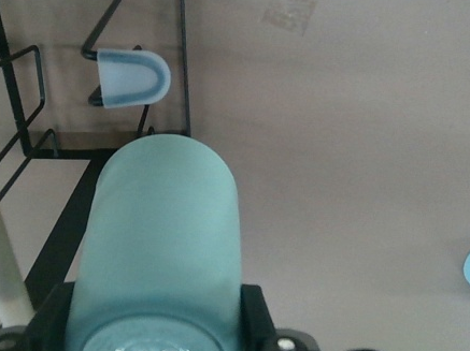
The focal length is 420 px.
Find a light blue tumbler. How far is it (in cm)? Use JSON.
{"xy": [154, 339], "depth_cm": 12.0}
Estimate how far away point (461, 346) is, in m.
0.421
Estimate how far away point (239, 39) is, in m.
0.285
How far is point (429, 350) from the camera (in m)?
0.428
